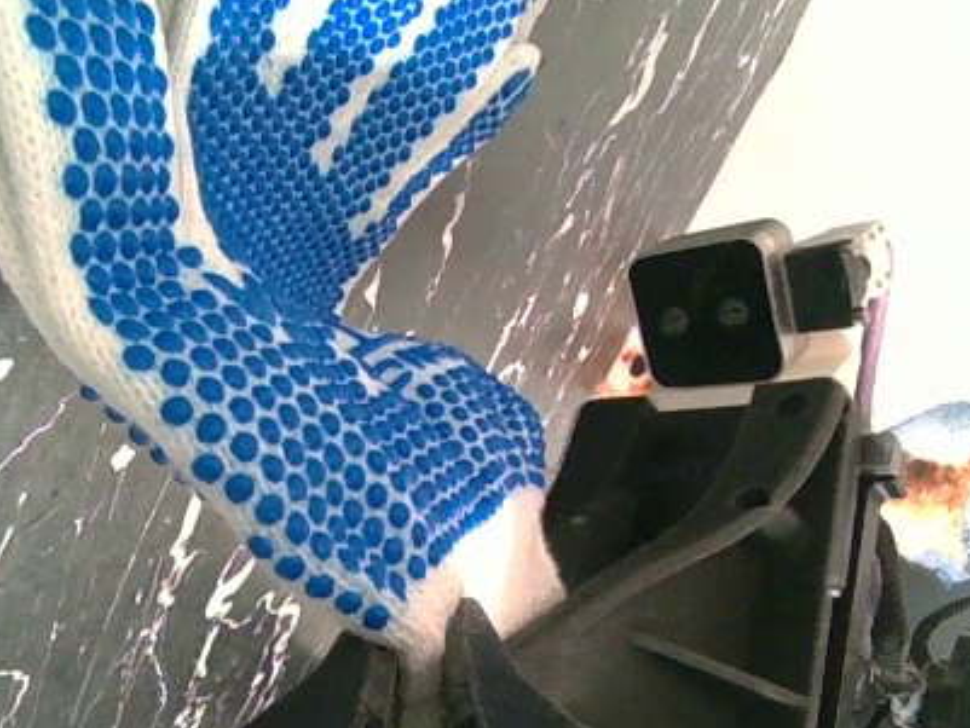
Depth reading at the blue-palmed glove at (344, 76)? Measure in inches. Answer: 6.1
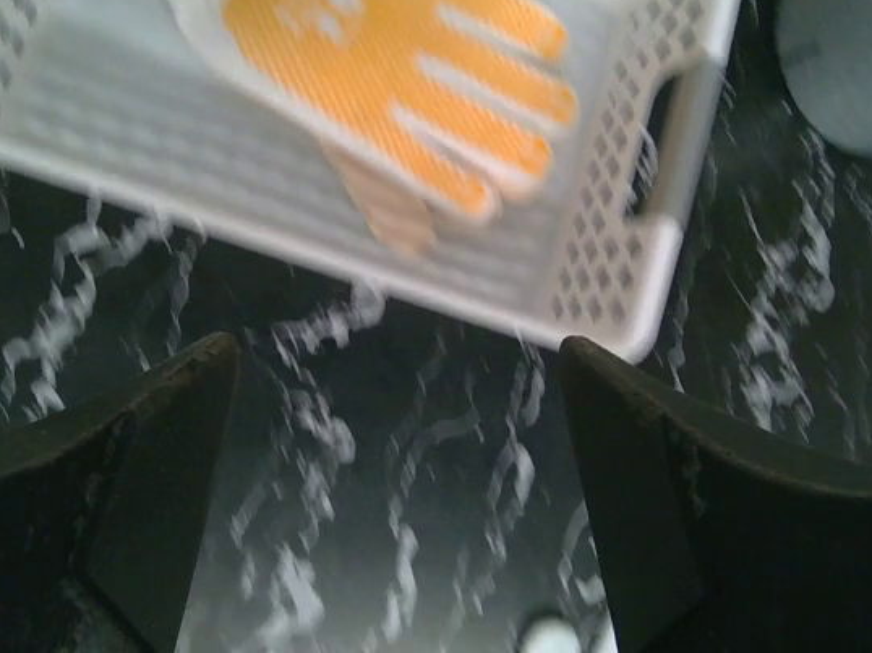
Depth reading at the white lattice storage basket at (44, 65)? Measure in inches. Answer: 11.0
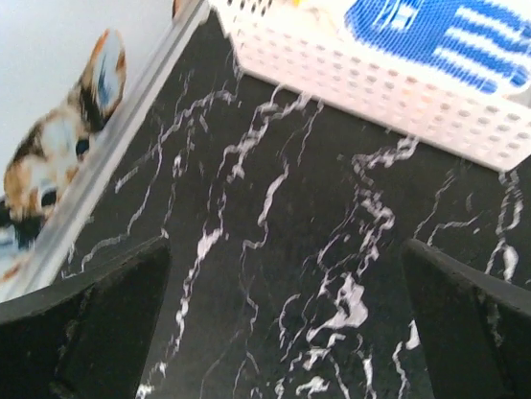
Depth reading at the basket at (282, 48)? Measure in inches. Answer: 12.3
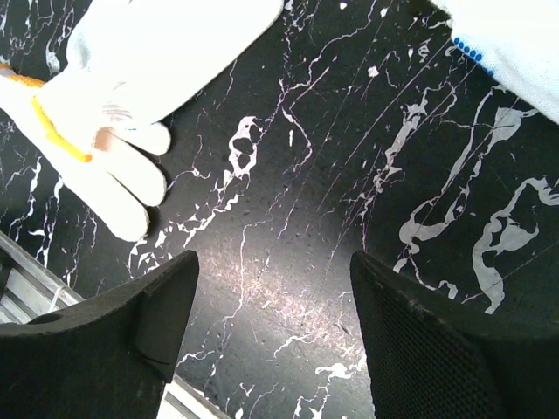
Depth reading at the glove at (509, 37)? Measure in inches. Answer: 6.8
